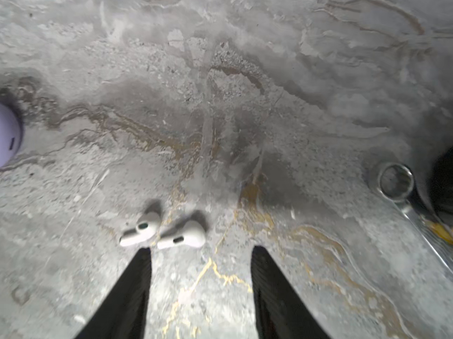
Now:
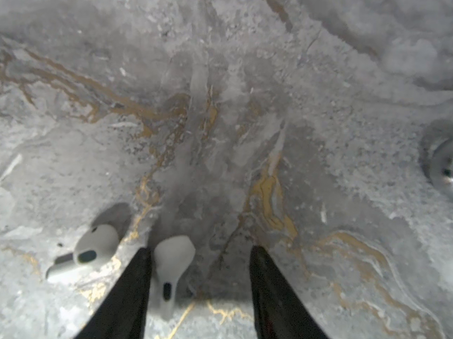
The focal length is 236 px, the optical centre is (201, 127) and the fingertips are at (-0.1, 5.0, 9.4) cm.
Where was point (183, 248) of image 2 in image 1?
[198, 231]
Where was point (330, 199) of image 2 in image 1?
[296, 202]
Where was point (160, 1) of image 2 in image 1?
[185, 81]
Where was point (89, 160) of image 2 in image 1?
[144, 173]
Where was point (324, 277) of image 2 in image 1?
[296, 258]
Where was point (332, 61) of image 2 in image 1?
[292, 110]
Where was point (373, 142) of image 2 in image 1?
[325, 163]
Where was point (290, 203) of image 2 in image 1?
[268, 204]
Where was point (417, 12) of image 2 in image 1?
[350, 76]
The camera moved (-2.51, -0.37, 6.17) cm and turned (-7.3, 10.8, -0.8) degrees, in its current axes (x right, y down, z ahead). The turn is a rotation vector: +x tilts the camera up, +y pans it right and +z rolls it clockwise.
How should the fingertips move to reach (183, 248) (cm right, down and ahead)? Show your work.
Match in image 1: (198, 231)
Lens distortion: small
With the camera's turn undone = (198, 231) rotated by (7.3, -10.8, 0.8) degrees = (153, 198)
Parallax in y = 198 - 248 = -50 px
Pixels from centre = 198 - 127 = 71 px
Depth = (focal length · move down - pixels from centre · move ahead) / parallax = (236 · (-0.37) - 71 · 6.17) / (-50) = (-87.32 - 438.07) / (-50) = -525.39 / (-50) = 10.5 cm
Right of the camera ≈ -0.8 cm
Down from the camera ≈ 5.1 cm
From the fingertips = (right, down, depth) - fingertips = (-0.8, 5.1, 10.5) - (-0.1, 5.0, 9.4) = (-0.7, 0.1, 1.1) cm
Between the fingers? maybe
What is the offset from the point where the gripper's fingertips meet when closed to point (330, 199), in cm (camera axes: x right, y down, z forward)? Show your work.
Match in image 1: (296, 202)
Lens distortion: small
With the camera's turn undone = (296, 202) rotated by (7.3, -10.8, 0.8) degrees = (245, 168)
Parallax in x = 245 - 330 = -85 px
Pixels from centre = 245 - 201 = 44 px
Depth = (focal length · move right - pixels from centre · move ahead) / parallax = (236 · (-2.51) - 44 · 6.17) / (-85) = (-592.36 - 271.48) / (-85) = -863.84 / (-85) = 10.2 cm
Right of the camera = (x - centre x) · depth / focal length = (330 - 201) · 10.2 / 236 = 5.6 cm
Down from the camera = (y - centre y) · depth / focal length = (199 - 127) · 10.2 / 236 = 3.1 cm
From the fingertips = (right, down, depth) - fingertips = (5.6, 3.1, 10.2) - (-0.1, 5.0, 9.4) = (5.7, -1.9, 0.8) cm
Between the fingers? no
